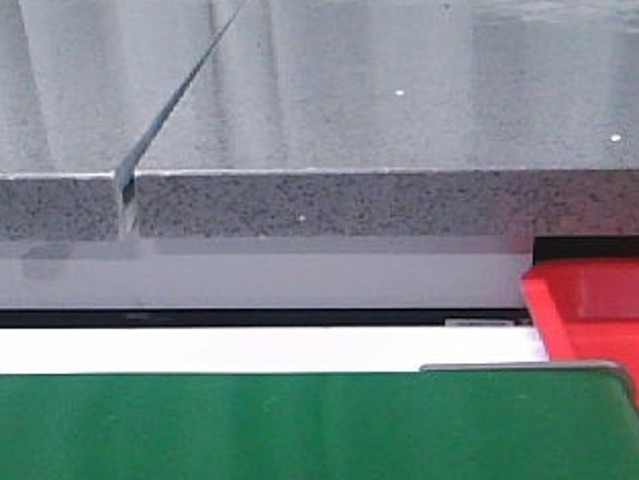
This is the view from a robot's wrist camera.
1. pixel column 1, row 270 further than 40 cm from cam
yes
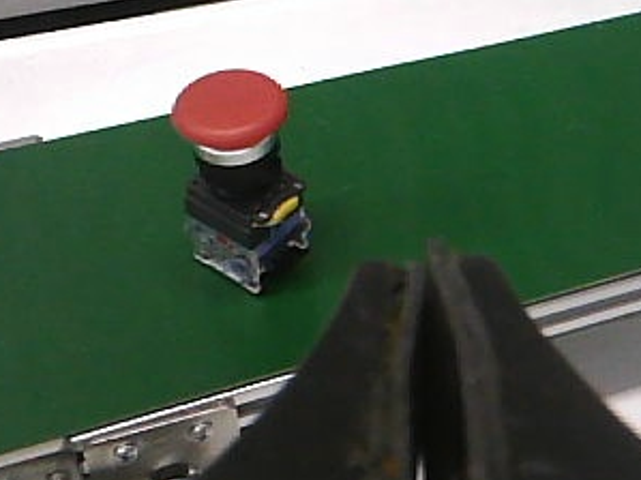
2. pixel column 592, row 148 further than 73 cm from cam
no
